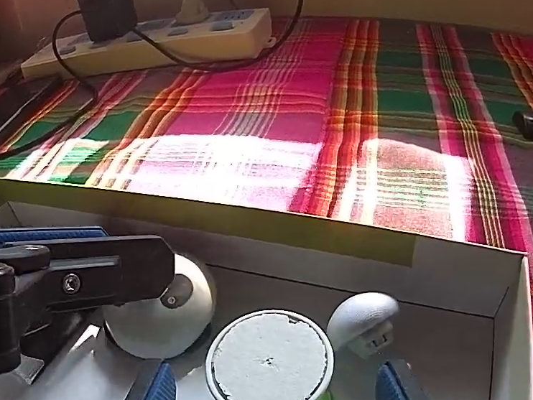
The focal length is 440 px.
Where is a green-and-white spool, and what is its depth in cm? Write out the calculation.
Pixel: (268, 368)
Endpoints: (207, 382), (330, 382)
Span in pixels = 330 − 207 = 123 px
Real span ≈ 3.2 cm
Depth = focal length × real span ÷ span in pixels = 440 × 3.2 ÷ 123 = 11.4 cm
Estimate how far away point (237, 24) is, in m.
0.342
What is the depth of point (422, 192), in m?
0.205
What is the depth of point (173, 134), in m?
0.262
